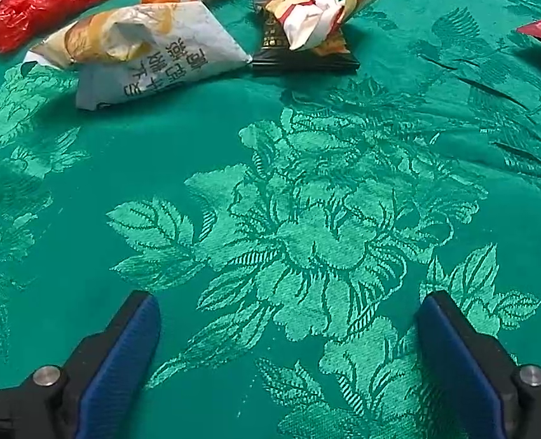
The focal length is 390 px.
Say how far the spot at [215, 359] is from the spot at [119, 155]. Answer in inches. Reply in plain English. Measured in 3D, the distance from the spot at [215, 359] to the spot at [119, 155] is 3.8 inches.
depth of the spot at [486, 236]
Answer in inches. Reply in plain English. The estimated depth of the spot at [486, 236] from the camera is 5.1 inches.
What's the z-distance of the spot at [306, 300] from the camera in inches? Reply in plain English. The estimated depth of the spot at [306, 300] from the camera is 4.8 inches.
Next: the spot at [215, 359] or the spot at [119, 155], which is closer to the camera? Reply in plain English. The nearer to the camera, of the spot at [215, 359] and the spot at [119, 155], is the spot at [215, 359].
